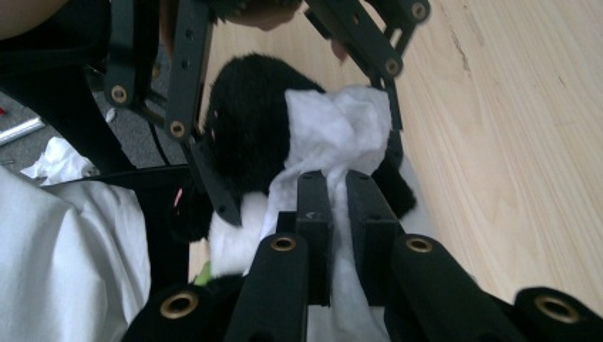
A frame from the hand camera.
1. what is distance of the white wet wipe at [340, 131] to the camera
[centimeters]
11 centimeters
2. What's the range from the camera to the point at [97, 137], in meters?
0.44 meters
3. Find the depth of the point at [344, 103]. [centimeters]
11 centimeters
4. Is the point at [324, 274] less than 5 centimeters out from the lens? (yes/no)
no
